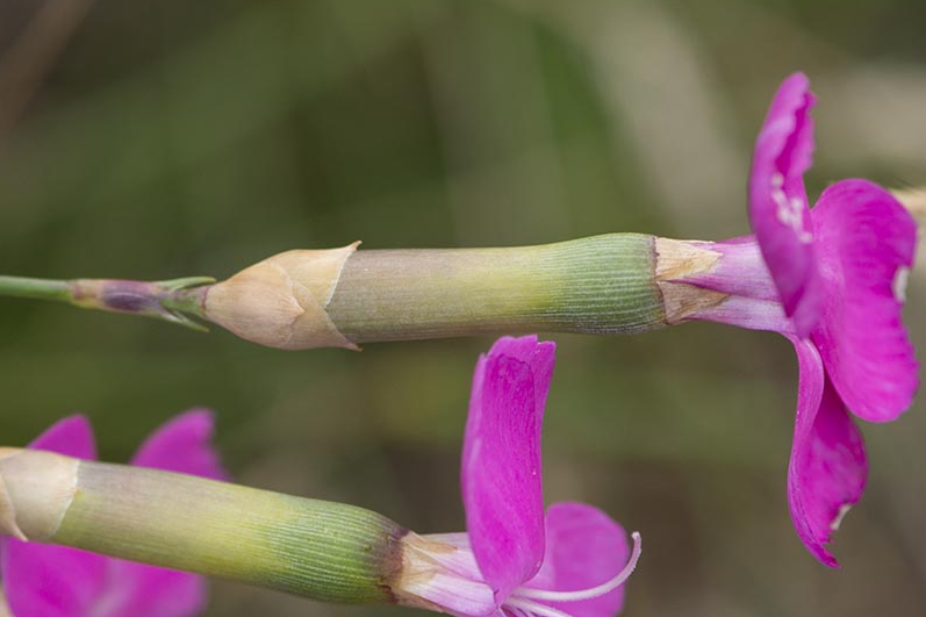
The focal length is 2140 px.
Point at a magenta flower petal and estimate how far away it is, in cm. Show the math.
Position in the image: (508, 459)
Endpoints: (499, 598), (512, 339)
Span in pixels = √((512 - 499)² + (598 - 339)²) = 259 px
Actual span ≈ 1.3 cm
Depth = focal length · actual span / span in pixels = 2140 · 1.3 / 259 = 10.7 cm
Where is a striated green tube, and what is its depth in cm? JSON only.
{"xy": [181, 524], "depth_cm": 11.6}
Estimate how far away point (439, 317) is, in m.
0.11
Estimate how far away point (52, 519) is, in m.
0.12
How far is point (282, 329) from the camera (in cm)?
11.7
